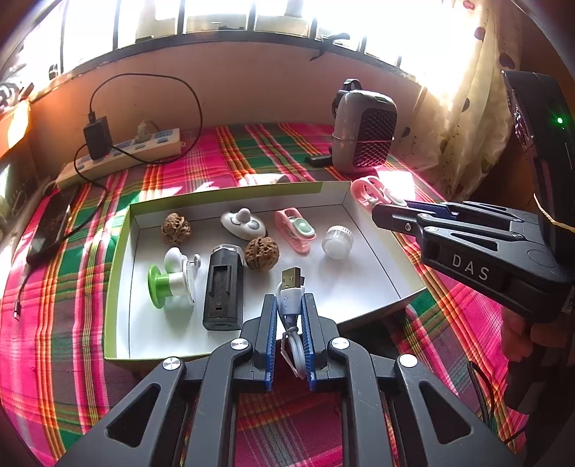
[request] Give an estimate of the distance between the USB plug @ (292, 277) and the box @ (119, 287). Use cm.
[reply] roughly 13.3cm
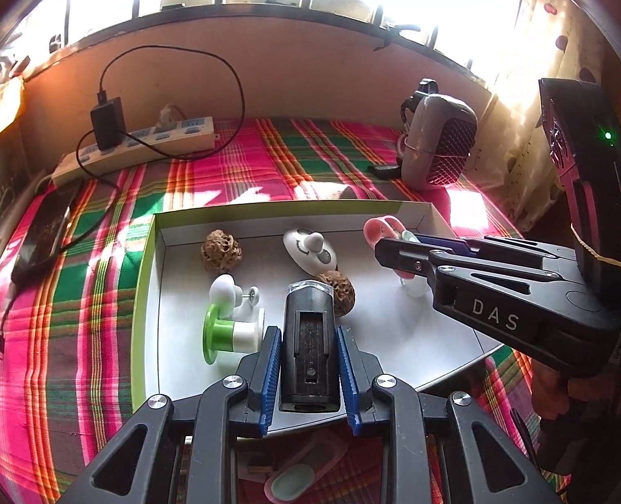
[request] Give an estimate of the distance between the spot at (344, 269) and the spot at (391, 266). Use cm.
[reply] roughly 4.7cm
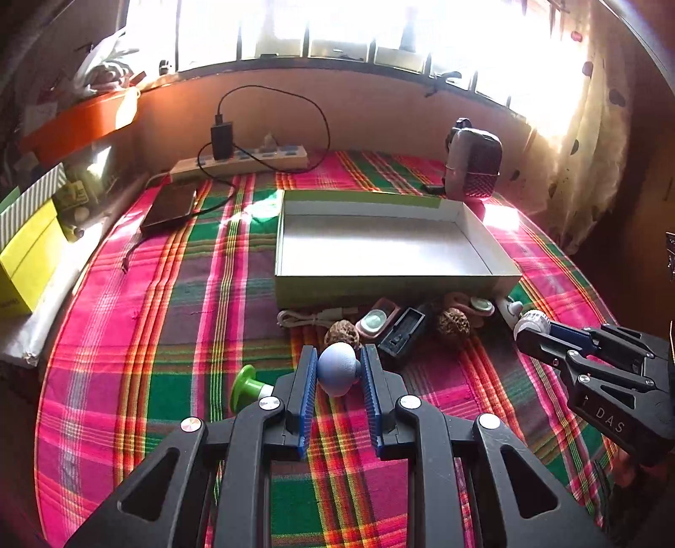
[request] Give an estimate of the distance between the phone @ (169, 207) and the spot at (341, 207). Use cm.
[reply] roughly 23.8cm
